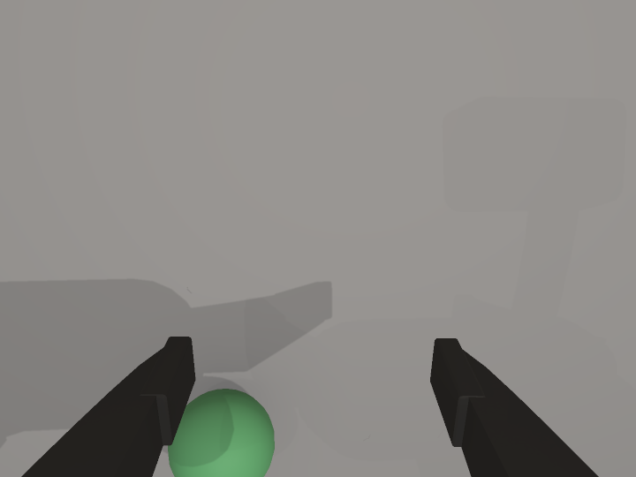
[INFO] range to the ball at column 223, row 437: 17.9 cm
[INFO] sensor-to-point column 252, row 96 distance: 17.5 cm
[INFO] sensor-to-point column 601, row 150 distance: 19.7 cm
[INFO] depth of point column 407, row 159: 18.9 cm
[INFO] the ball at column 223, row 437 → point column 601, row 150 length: 18.8 cm
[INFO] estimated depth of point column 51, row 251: 18.6 cm
